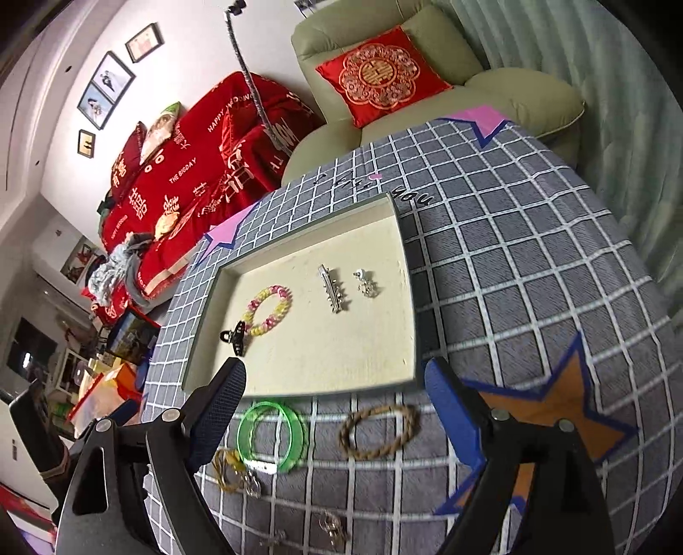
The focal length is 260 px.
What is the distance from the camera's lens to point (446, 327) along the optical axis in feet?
0.655

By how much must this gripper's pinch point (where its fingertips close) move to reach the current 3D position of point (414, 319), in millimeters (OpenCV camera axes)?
(58, -16, 57)

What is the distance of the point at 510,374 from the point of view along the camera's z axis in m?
0.152

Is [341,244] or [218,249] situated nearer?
[341,244]

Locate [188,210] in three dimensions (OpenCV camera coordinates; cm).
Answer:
(-93.6, -52.0, 144.0)

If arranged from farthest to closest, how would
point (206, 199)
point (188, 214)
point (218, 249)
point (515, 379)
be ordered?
point (188, 214) > point (206, 199) > point (218, 249) > point (515, 379)

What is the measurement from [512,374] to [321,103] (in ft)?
4.059

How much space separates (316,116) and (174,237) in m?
1.082

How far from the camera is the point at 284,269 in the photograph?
353mm

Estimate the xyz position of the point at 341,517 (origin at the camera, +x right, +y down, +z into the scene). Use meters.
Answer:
(0.005, 0.178, 0.150)

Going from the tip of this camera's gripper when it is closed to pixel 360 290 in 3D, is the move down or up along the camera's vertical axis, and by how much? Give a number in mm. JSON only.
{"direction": "up", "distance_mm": 38}

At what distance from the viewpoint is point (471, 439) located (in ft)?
0.213

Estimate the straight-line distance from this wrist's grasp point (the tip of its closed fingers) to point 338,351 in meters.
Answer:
0.110

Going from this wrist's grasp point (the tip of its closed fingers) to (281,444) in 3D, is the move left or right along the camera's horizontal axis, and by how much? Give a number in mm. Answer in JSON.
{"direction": "left", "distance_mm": 51}

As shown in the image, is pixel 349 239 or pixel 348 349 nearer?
pixel 348 349

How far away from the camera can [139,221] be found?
178.5 cm

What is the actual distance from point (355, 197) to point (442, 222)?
151 millimetres

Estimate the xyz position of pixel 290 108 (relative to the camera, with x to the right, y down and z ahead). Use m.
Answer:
(-0.235, -0.994, 1.157)

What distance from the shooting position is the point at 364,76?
729 mm

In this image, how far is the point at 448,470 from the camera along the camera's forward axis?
138 millimetres

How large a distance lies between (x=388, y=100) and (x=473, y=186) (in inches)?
29.05

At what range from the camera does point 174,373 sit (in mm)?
376

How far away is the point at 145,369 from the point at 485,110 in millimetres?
1008

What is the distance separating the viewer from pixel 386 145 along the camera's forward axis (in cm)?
41.6

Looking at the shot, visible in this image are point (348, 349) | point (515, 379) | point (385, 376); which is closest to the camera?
point (515, 379)

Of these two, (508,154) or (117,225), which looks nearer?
(508,154)

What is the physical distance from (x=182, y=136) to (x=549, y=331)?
193.9cm
